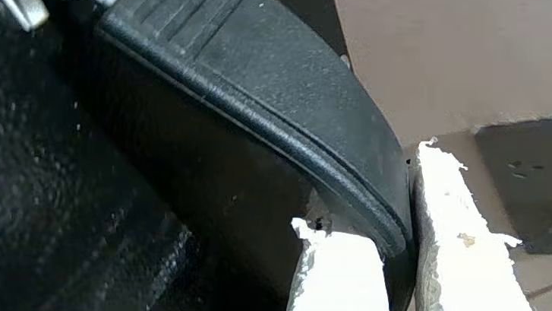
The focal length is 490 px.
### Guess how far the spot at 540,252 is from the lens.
about 44.6 centimeters

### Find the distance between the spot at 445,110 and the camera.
about 36.5 centimeters

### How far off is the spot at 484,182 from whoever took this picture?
about 40.3 centimeters

